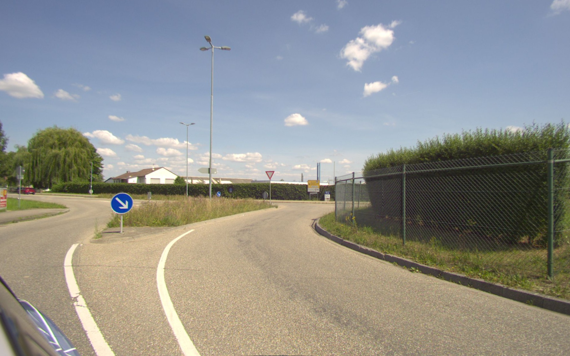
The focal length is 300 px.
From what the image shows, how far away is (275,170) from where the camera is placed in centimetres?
2575

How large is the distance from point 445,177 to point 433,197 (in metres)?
0.82

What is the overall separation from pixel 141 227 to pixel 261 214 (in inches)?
334

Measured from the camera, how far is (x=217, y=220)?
1389 centimetres

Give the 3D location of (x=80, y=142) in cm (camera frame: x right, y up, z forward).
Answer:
(-5147, 869, 7620)

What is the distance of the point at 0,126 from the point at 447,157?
118 ft

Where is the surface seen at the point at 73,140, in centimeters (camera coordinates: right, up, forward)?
(-5248, 908, 7507)

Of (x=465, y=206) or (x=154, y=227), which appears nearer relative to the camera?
(x=465, y=206)

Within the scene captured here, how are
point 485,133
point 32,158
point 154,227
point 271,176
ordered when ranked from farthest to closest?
point 32,158
point 271,176
point 154,227
point 485,133

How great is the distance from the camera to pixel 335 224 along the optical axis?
1221 cm

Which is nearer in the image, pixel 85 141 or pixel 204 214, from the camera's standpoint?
pixel 204 214

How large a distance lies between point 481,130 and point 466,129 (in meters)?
0.62

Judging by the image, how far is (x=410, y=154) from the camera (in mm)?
9692

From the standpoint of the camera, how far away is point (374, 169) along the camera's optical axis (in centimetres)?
1218

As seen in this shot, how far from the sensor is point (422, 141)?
879 centimetres

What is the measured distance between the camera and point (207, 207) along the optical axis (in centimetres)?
1467

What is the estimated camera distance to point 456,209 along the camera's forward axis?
8026 mm

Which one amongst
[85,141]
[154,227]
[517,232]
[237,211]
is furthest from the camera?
[85,141]

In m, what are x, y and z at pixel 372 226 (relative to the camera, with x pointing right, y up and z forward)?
(3.33, -1.74, 10.77)

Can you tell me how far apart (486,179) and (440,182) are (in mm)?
1316

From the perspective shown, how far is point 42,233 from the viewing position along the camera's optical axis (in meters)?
10.2

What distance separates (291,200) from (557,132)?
38793mm

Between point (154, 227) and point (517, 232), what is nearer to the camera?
point (517, 232)
